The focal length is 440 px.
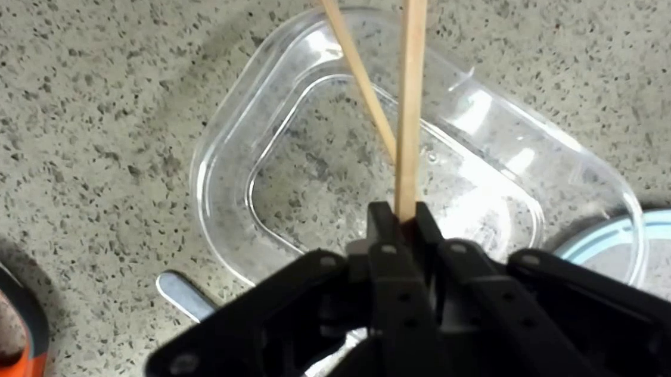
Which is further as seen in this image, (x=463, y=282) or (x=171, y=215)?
(x=171, y=215)

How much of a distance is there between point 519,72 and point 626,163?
84 mm

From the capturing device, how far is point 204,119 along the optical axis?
23.6 centimetres

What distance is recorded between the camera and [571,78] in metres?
0.261

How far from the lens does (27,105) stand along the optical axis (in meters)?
0.225

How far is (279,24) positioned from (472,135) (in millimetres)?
125

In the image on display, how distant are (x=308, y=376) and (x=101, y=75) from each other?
0.648ft

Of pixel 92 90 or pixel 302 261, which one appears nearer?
pixel 302 261

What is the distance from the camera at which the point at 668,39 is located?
268 millimetres

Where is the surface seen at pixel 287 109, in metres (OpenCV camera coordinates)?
(-0.027, -0.043, 0.241)

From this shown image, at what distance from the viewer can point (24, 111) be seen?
0.737 ft

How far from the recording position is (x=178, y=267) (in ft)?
0.769

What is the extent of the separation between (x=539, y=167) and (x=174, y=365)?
234mm

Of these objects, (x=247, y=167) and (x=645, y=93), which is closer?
(x=247, y=167)

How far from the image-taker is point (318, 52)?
24.3cm

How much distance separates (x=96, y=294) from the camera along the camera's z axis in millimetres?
229

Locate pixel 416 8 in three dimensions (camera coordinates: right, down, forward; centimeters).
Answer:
(2.5, -5.7, 13.8)
